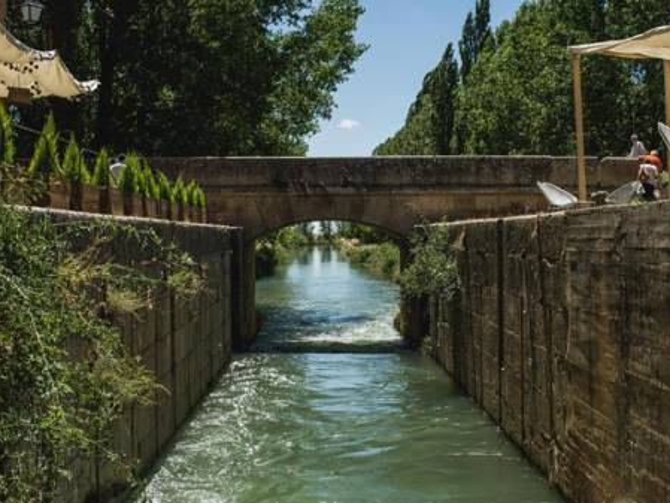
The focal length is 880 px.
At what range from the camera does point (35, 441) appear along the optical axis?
443 centimetres

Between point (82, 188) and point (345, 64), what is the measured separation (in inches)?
859

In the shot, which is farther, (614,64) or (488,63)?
(488,63)

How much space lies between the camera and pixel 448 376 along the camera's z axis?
50.1 feet

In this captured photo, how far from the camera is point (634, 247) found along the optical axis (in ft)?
20.5

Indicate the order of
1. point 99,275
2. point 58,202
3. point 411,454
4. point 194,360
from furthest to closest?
point 194,360 → point 411,454 → point 58,202 → point 99,275

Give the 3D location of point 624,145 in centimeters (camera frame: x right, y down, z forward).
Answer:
(1007, -369, 3034)

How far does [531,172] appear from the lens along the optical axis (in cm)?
2018

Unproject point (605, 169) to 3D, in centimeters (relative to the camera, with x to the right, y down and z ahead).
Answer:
(613, -186, 1978)

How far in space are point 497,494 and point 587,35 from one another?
2531 centimetres

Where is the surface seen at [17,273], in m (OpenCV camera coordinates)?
(-1.62, 0.11, 4.48)

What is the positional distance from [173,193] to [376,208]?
646 cm

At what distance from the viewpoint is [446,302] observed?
15.3 meters

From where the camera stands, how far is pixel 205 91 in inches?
1053

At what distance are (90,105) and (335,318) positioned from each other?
1089cm

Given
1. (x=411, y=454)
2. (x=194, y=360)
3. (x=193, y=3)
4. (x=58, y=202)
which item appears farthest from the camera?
(x=193, y=3)

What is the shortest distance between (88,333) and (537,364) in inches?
212

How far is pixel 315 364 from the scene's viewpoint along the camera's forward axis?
17100 millimetres

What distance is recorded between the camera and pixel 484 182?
2022 cm

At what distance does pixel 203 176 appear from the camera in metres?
20.4

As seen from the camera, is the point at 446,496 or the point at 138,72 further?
the point at 138,72

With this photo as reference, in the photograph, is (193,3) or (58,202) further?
(193,3)

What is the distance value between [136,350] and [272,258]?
45.8 m
